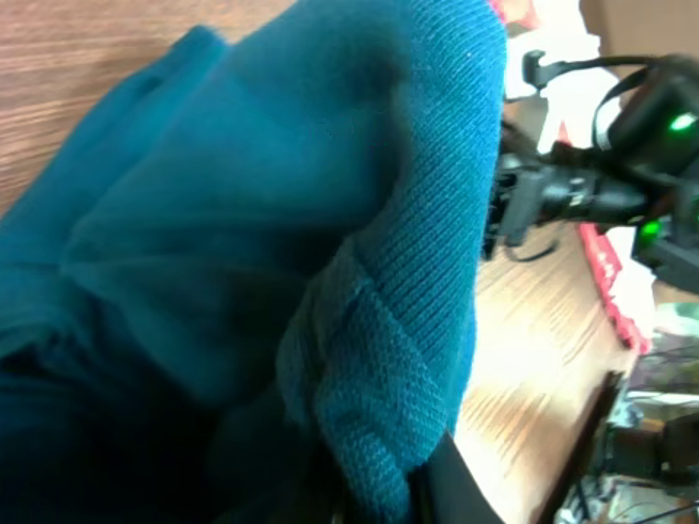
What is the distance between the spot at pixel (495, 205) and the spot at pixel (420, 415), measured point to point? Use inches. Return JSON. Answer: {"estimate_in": 8.6}
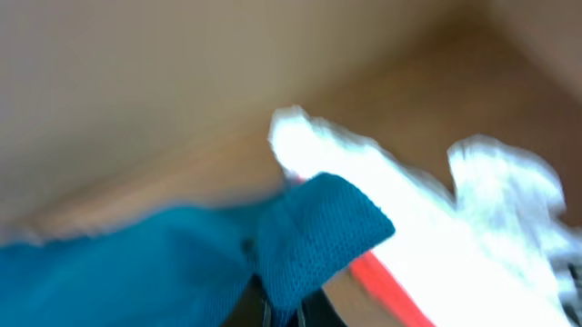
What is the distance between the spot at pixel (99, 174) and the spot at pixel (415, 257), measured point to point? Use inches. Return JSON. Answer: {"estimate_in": 22.2}
